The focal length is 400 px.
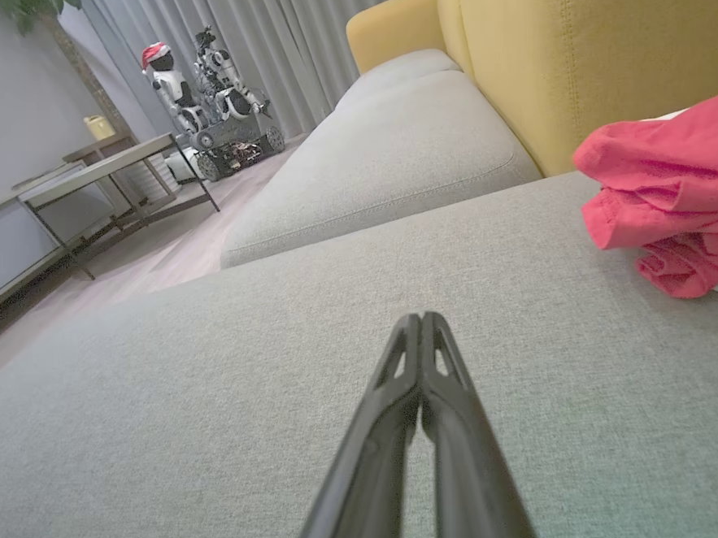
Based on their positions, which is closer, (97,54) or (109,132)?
(109,132)

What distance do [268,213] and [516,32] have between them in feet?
1.595

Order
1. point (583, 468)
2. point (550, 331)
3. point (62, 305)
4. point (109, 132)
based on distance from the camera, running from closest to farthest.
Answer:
point (583, 468) < point (550, 331) < point (62, 305) < point (109, 132)

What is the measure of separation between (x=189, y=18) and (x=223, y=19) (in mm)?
258

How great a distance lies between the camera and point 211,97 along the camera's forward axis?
3.439 metres

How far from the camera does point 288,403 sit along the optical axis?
24.7 centimetres

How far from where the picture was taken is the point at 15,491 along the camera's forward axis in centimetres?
29.4

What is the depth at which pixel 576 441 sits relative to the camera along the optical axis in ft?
0.514

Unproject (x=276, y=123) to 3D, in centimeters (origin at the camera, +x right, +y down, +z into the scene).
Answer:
(-69.7, -124.9, 368.1)

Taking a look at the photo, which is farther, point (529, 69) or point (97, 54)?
point (97, 54)

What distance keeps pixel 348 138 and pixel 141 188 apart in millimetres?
2945

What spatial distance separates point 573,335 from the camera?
0.655 feet

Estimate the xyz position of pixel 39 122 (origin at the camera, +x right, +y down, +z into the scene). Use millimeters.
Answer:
(-2071, -954, 2916)

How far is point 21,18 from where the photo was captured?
9.576ft

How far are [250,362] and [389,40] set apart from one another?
2.793m

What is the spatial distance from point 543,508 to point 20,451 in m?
0.390

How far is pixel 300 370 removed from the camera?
10.51 inches

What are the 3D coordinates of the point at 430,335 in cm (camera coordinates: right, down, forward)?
(1.7, 1.5, 9.1)

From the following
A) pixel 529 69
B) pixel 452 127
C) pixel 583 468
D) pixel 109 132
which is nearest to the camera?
pixel 583 468

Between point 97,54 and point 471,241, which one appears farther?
point 97,54

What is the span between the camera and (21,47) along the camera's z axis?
9.674ft

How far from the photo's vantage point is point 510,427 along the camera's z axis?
174 millimetres

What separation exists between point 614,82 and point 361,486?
54.7 cm
